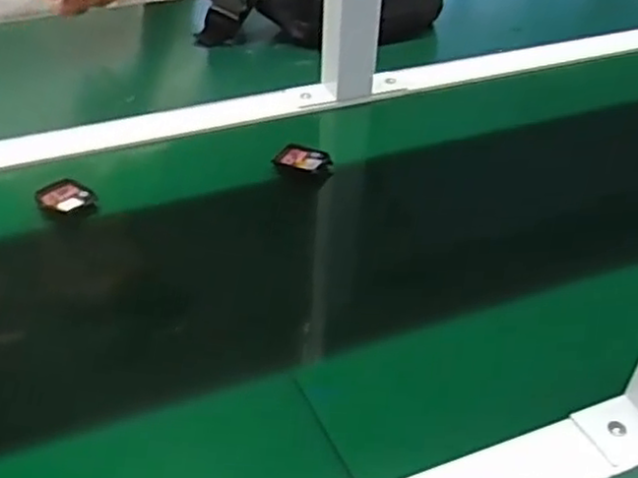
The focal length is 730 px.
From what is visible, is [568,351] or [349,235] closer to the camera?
[568,351]

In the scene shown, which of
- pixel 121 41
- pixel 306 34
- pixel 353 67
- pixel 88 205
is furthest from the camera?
pixel 121 41

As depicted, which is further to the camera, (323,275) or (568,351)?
(323,275)

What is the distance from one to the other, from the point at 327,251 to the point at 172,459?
477 mm

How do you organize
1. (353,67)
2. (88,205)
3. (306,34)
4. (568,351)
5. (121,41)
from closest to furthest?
(568,351)
(88,205)
(353,67)
(306,34)
(121,41)

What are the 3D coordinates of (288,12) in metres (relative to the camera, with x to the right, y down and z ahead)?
(-0.032, -0.241, 0.786)

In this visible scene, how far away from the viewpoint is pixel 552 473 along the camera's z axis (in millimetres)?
409

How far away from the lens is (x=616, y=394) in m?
0.43

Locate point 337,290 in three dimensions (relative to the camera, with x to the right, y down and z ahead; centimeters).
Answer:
(2.2, 6.2, 87.2)

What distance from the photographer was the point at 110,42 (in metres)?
0.89

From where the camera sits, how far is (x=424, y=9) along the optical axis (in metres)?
0.82

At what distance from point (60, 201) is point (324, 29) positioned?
0.29 metres

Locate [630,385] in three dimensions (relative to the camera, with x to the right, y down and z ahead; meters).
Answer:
(0.181, 0.085, 0.423)

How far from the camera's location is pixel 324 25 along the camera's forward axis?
691 millimetres

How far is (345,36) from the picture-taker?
2.231 ft

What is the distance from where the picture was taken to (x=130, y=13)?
90.7 cm

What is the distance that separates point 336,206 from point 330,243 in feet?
0.18

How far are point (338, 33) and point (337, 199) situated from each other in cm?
18.4

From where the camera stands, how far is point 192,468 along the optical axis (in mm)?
385

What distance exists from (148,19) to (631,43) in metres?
0.56

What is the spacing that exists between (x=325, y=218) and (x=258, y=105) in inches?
6.83

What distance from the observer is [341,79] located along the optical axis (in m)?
0.70
